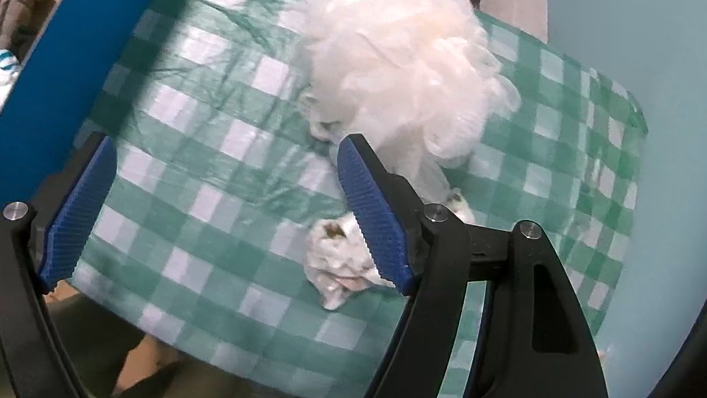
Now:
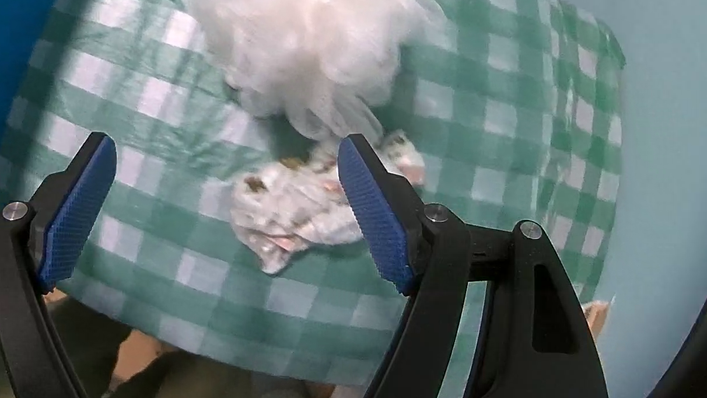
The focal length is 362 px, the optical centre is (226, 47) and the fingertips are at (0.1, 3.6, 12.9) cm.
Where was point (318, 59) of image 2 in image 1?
[421, 135]
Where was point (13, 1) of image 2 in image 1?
[99, 25]
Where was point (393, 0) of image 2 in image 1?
[486, 85]
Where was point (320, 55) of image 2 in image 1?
[424, 131]
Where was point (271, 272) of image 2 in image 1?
[330, 308]
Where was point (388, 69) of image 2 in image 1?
[472, 145]
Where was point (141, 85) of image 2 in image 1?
[226, 126]
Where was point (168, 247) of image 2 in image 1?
[235, 281]
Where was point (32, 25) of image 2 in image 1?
[111, 50]
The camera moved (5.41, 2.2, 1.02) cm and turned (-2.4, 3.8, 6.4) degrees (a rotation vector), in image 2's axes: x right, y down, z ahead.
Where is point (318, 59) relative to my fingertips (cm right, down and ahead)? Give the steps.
Match in image 1: (421, 135)
Lens distortion: too large to triangulate
Estimated depth: about 17.1 cm
Right of the camera = (x - centre x) * depth / focal length = (318 - 226) * 17.1 / 362 = 4.3 cm
Down from the camera = (y - centre y) * depth / focal length = (59 - 47) * 17.1 / 362 = 0.6 cm
Offset = (right, down, depth) - fingertips = (4.3, 0.6, 17.1) - (0.1, 3.6, 12.9) = (4.2, -3.0, 4.2) cm
If I closed now, would that point be between the fingertips? no
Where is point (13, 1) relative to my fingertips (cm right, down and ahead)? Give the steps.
Match in image 1: (99, 25)
Lens distortion: too large to triangulate
Estimated depth: about 26.0 cm
Right of the camera: about -17.6 cm
Down from the camera: about -3.8 cm
Offset = (right, down, depth) - fingertips = (-17.6, -3.8, 26.0) - (0.1, 3.6, 12.9) = (-17.7, -7.4, 13.1) cm
If I closed now, would that point be between the fingertips? no
